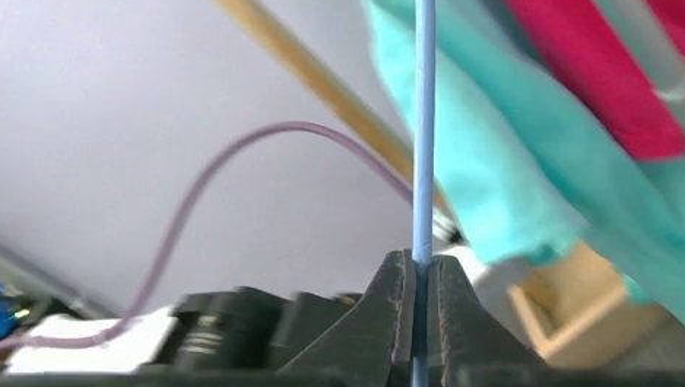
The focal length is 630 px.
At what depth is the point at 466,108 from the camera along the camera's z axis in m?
0.327

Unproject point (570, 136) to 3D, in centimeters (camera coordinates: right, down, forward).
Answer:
(14.2, -3.5, 37.8)

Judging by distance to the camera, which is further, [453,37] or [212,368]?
[212,368]

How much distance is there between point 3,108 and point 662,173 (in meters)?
0.664

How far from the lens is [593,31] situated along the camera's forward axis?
1.241ft

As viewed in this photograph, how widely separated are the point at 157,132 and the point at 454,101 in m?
0.492

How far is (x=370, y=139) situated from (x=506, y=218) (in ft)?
0.844

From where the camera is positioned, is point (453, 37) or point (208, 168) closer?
point (453, 37)

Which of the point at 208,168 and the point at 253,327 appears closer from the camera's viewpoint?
the point at 253,327

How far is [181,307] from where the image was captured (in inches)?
17.58

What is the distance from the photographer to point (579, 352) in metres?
0.569

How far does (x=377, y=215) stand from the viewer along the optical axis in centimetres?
79.9

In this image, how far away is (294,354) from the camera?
13.31 inches

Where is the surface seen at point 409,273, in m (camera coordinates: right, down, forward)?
(0.013, 0.015, 0.120)

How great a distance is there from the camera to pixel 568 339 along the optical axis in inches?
22.09

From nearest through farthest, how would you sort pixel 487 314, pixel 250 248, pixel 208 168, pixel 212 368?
1. pixel 487 314
2. pixel 212 368
3. pixel 208 168
4. pixel 250 248

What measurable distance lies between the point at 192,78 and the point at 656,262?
0.509 meters

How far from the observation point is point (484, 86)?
0.353 m

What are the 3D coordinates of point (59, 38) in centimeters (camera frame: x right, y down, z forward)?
(-28.6, -15.9, 69.0)

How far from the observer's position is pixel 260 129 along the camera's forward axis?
2.421ft

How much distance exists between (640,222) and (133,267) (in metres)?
0.630

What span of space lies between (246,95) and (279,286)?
269mm

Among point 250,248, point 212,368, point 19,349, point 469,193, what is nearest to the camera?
point 469,193
